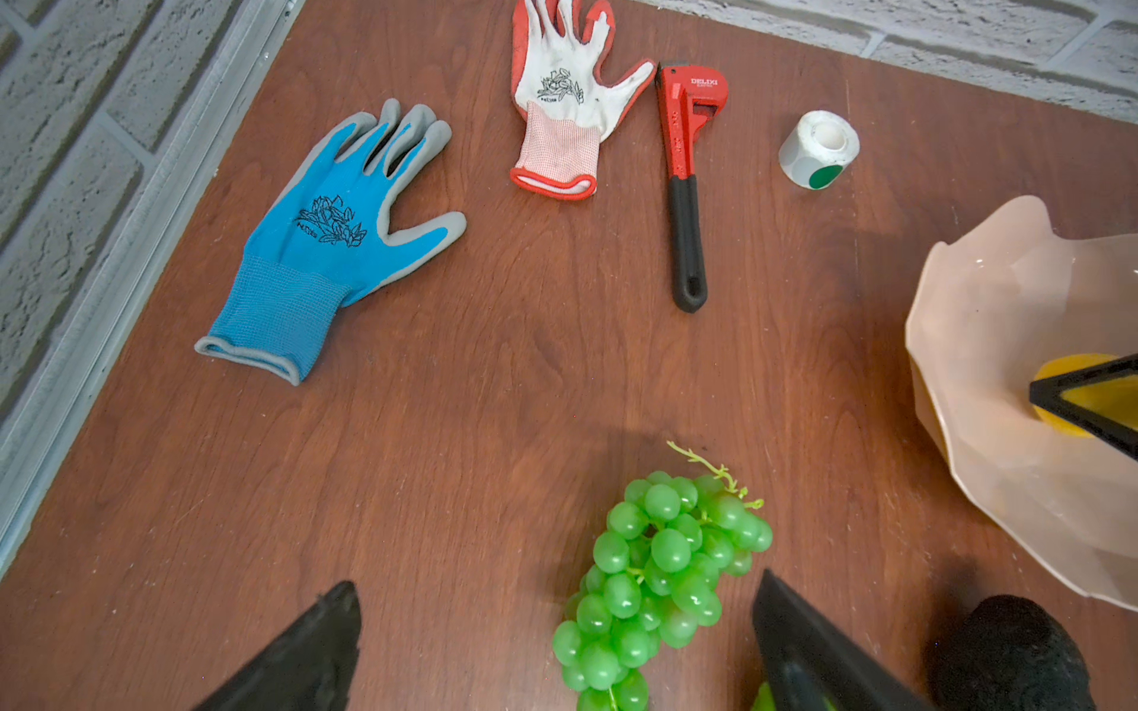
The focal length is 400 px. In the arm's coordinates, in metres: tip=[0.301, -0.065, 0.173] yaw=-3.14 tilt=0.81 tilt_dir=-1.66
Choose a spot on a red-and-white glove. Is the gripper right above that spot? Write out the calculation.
Red-and-white glove: at (575, 109)
Spot straight below the gripper: (529, 552)
Offset right in the image ≈ 0.032 m
Offset up in the image ≈ 0.324 m
Image right, in the arm's axes = (cos(yaw), sin(yaw)) = (cos(-3.14), sin(-3.14)) = (-1.000, -0.002)
Image up, in the arm's axes = (-sin(yaw), cos(yaw)) = (0.002, -1.000)
Move = offset right × image right + offset up × image up = 0.032 × (-1.000, -0.002) + 0.324 × (0.002, -1.000) = (-0.031, -0.324) m
New position = tip + move = (0.301, -0.065) + (-0.031, -0.324) = (0.270, -0.389) m
Distance to move = √((-0.031)² + (-0.324)²) = 0.325 m
Lined up (within 0.02 m)? 0.325 ≥ 0.02, so no
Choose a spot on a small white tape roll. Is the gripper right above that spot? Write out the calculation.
Small white tape roll: at (820, 149)
Spot straight below the gripper: (529, 552)
Offset right in the image ≈ 0.231 m
Offset up in the image ≈ 0.285 m
Image right, in the arm's axes = (cos(yaw), sin(yaw)) = (cos(-3.14), sin(-3.14)) = (-1.000, -0.002)
Image up, in the arm's axes = (-sin(yaw), cos(yaw)) = (0.002, -1.000)
Move = offset right × image right + offset up × image up = 0.231 × (-1.000, -0.002) + 0.285 × (0.002, -1.000) = (-0.230, -0.285) m
New position = tip + move = (0.301, -0.065) + (-0.230, -0.285) = (0.071, -0.350) m
Distance to move = √((-0.230)² + (-0.285)²) = 0.366 m
Lined up (within 0.02 m)? 0.366 ≥ 0.02, so no
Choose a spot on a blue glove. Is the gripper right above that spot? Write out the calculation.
Blue glove: at (322, 250)
Spot straight below the gripper: (529, 552)
Offset right in the image ≈ -0.149 m
Offset up in the image ≈ 0.184 m
Image right, in the arm's axes = (cos(yaw), sin(yaw)) = (cos(-3.14), sin(-3.14)) = (-1.000, -0.002)
Image up, in the arm's axes = (-sin(yaw), cos(yaw)) = (0.002, -1.000)
Move = offset right × image right + offset up × image up = -0.149 × (-1.000, -0.002) + 0.184 × (0.002, -1.000) = (0.149, -0.184) m
New position = tip + move = (0.301, -0.065) + (0.149, -0.184) = (0.450, -0.249) m
Distance to move = √(0.149² + (-0.184)²) = 0.237 m
Lined up (within 0.02 m)? 0.237 ≥ 0.02, so no
